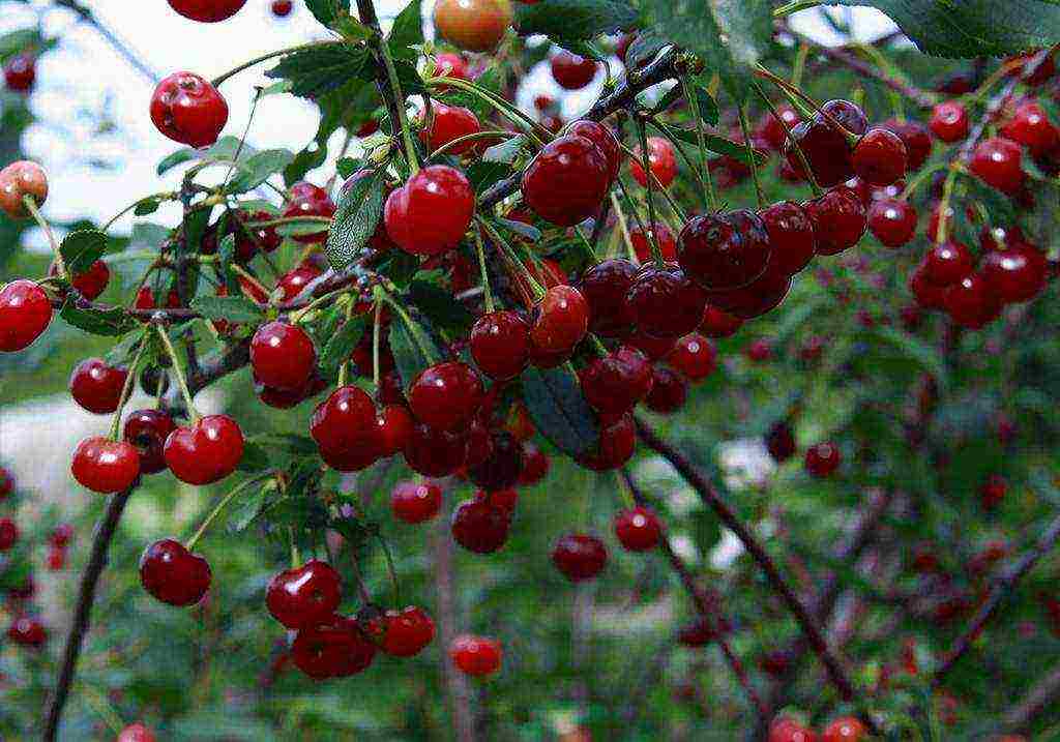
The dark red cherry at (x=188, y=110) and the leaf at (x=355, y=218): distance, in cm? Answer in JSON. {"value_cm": 5.5}
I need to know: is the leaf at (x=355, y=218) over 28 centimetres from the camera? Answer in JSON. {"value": true}
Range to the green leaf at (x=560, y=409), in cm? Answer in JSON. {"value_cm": 40.6}
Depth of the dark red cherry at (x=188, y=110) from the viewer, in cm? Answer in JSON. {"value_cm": 37.7}
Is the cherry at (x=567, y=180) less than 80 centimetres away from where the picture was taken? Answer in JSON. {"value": true}
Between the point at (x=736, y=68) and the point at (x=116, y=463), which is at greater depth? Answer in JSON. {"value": "point at (x=116, y=463)"}
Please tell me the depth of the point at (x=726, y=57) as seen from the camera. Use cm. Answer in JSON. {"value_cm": 29.7}
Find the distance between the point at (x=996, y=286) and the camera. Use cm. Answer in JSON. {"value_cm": 50.0}
